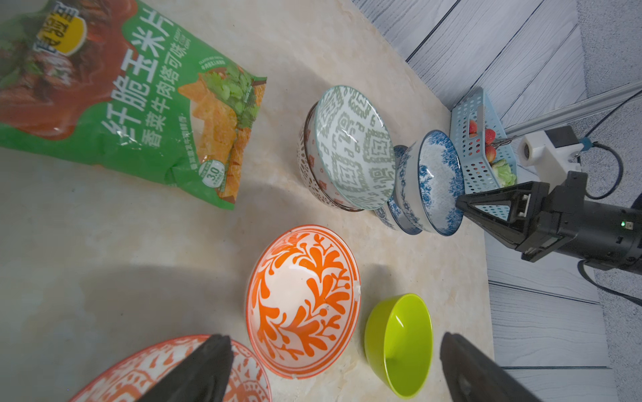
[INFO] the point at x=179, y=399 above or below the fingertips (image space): below
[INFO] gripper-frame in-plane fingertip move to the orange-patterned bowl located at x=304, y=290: 0.02 m left, 0.09 m down
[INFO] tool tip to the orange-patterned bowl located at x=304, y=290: 0.14 m
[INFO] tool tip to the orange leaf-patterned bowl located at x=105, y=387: 0.12 m
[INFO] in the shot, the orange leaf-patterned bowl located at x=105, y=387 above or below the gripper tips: below
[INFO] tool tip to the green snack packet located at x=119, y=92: 0.18 m
